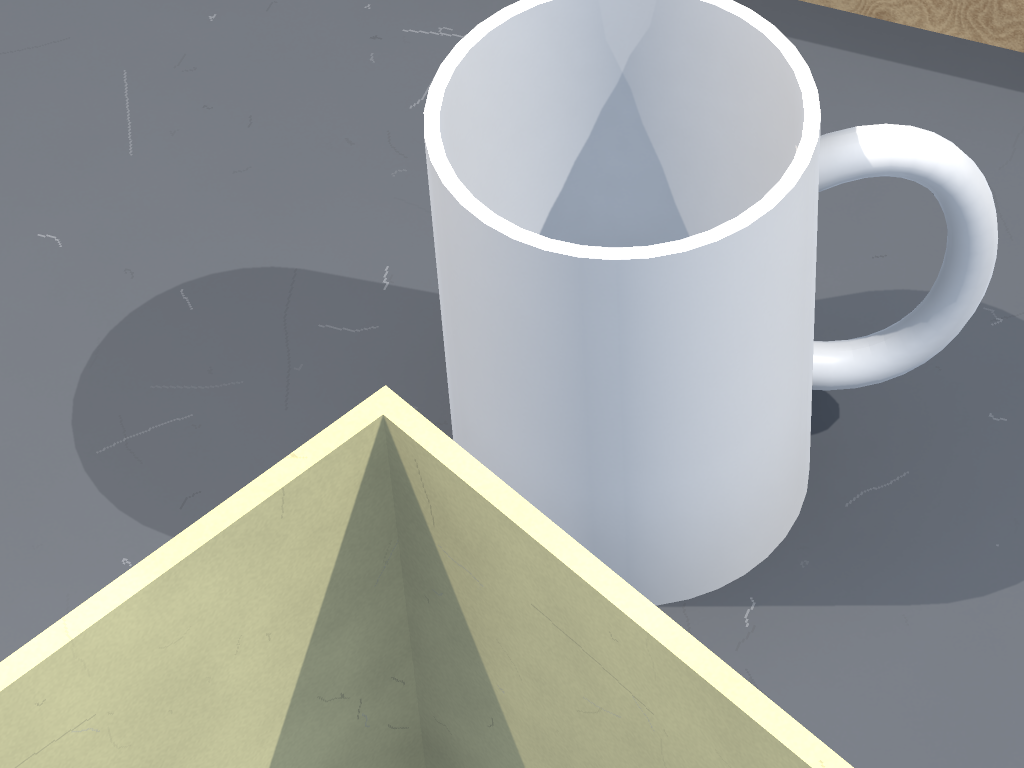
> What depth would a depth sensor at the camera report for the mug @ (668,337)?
60.8 centimetres
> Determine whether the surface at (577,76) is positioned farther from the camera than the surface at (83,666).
yes
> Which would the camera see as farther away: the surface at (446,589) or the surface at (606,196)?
the surface at (606,196)
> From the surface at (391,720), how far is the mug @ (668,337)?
8.6 centimetres
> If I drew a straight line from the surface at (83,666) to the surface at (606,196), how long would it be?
19.4 centimetres
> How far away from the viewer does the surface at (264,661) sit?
56.6 centimetres
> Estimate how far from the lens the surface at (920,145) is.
62.7 centimetres
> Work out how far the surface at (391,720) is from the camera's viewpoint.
60.8 centimetres
